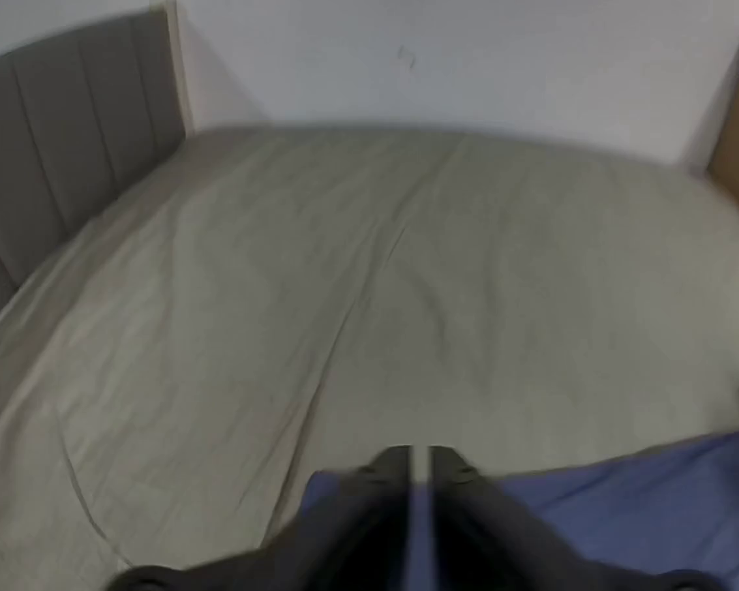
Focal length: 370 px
Prompt: Tell me the distance between the camera and pixel (473, 203).
Response: 20.6 inches.

Prompt: Tell me the distance between the camera and pixel (719, 453).
Response: 8.3 inches.

Prompt: Tell me the distance between the camera and pixel (319, 134).
Response: 30.0 inches.

